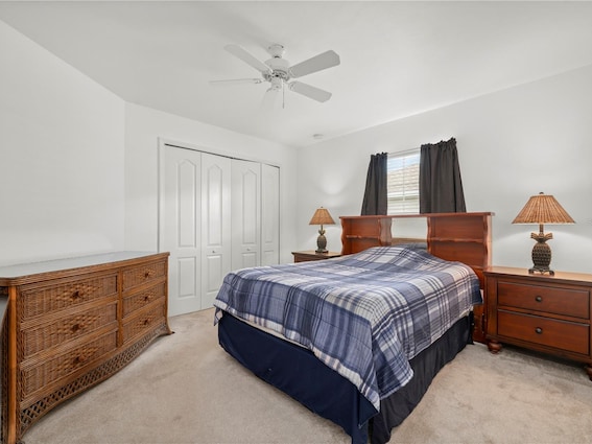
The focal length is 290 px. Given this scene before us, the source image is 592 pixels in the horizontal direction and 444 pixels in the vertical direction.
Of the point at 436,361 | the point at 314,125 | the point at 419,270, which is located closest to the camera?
the point at 436,361

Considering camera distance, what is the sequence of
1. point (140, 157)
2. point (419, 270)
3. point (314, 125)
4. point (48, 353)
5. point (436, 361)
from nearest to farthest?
point (48, 353) → point (436, 361) → point (419, 270) → point (140, 157) → point (314, 125)

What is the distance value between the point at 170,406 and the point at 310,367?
0.96 meters

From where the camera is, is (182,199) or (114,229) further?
(182,199)

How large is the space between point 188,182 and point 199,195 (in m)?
0.24

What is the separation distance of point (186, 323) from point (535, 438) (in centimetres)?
320

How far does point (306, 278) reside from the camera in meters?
2.28

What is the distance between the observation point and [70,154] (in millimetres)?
2577

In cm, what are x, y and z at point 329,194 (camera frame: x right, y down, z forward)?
(55, -45, 477)

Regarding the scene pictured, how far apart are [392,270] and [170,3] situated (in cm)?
277

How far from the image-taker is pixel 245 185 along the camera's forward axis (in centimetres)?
450

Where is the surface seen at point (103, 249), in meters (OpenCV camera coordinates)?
(-1.99, 0.28, 2.95)

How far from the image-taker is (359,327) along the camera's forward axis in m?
1.57

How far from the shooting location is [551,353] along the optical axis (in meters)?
2.39

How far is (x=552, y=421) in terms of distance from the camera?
1.75 metres

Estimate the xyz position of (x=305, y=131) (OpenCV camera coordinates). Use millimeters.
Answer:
(136, -1365, 4336)

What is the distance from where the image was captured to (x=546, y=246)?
2568 mm

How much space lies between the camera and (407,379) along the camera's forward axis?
1556 millimetres

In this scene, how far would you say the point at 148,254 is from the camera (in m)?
2.76

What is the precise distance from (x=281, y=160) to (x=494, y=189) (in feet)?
10.3

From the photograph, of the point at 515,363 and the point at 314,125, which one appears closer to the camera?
the point at 515,363

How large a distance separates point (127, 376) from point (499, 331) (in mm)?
3170

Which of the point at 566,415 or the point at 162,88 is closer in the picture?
the point at 566,415
